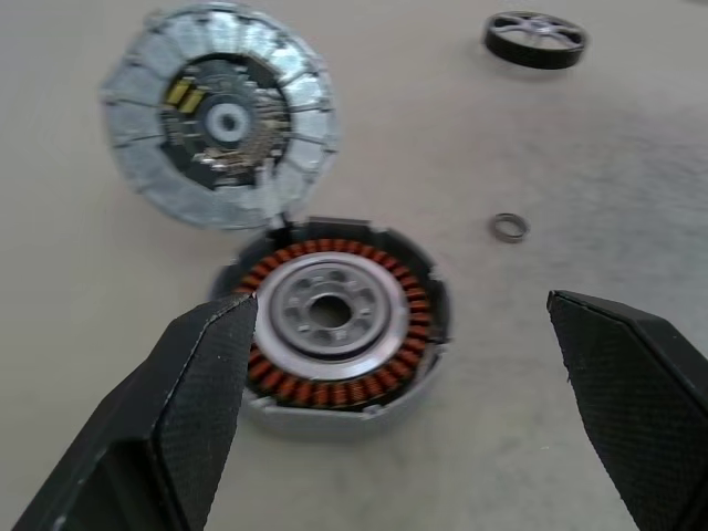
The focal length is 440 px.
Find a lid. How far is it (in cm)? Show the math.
Location: (219, 105)
Opposite edges: (125, 54), (319, 180)
Apparent span = sqrt((319 - 125)**2 + (180 - 54)**2) = 231 px
Real span ~ 7.8 cm
Depth = focal length * real span / apparent span = 440 * 7.8 / 231 = 14.9 cm
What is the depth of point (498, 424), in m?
0.154
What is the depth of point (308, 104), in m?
0.166
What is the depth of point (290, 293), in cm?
15.8
